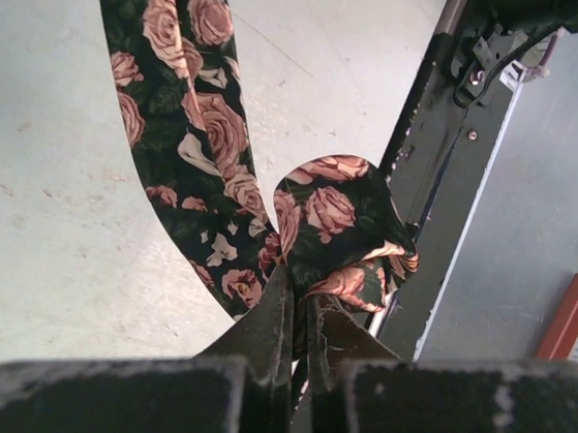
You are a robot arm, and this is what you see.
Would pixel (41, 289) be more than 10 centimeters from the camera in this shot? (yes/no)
Yes

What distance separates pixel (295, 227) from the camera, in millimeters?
123 millimeters, roughly.

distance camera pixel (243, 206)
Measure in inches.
The camera is 6.1 inches from pixel (243, 206).

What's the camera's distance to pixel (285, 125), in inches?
13.0 inches from the camera.

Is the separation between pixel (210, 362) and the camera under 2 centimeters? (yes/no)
No

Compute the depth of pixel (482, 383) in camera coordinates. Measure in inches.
1.3 inches, roughly.

